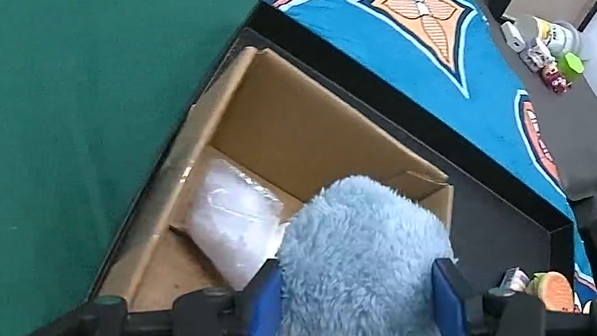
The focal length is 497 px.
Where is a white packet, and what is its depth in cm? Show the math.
Pixel: (235, 221)
Edges: (201, 251), (262, 186)
Size in pixels = sqrt((262 - 201)**2 + (251 - 186)**2) = 89 px
Physical size ~ 5.2 cm
Distance = focal length * physical size / size in pixels = 497 * 5.2 / 89 = 29.0 cm
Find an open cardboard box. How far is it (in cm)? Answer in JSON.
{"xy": [298, 120], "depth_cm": 30.5}
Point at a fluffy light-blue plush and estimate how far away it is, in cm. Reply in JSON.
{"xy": [361, 280], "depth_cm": 13.9}
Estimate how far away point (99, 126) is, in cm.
30.4
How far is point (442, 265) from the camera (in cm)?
14.1
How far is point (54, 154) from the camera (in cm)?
27.4
